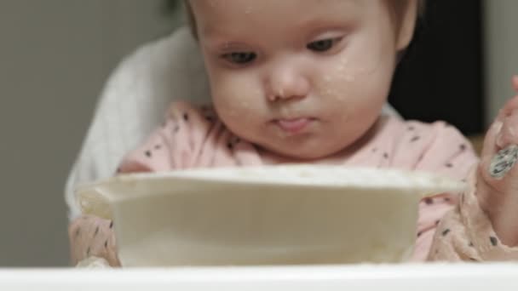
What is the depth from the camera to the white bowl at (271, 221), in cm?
65.8
